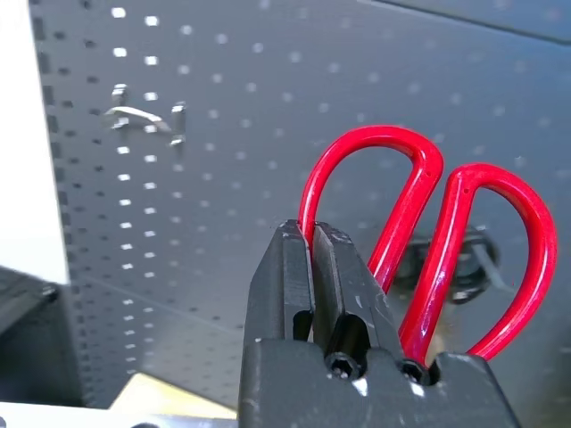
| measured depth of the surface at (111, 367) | 46.4 cm. |
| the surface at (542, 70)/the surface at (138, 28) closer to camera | The surface at (542, 70). |
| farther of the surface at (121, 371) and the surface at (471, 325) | The surface at (121, 371). |
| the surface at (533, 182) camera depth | 20.8 cm. |
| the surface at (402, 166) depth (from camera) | 22.5 cm. |
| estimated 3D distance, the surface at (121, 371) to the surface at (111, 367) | 1.6 cm. |
